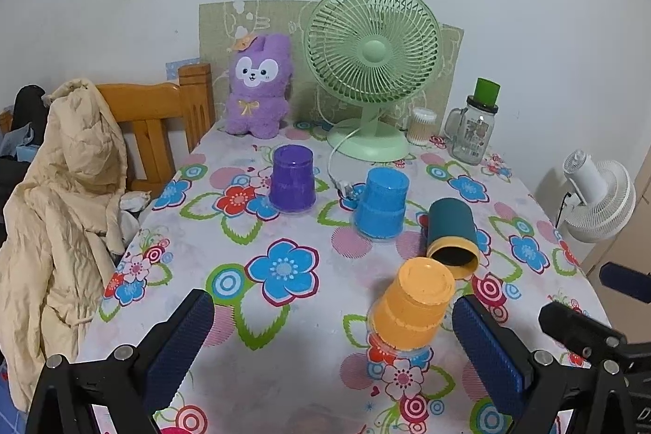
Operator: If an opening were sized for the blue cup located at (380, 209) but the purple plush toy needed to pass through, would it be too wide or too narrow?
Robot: too narrow
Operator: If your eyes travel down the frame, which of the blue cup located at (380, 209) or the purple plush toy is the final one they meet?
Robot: the blue cup
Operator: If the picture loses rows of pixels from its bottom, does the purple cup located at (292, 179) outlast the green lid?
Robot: no
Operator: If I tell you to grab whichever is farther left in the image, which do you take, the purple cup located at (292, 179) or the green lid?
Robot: the purple cup
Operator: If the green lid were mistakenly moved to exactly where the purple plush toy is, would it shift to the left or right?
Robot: left
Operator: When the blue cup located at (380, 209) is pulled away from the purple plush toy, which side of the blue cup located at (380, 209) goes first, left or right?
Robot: right
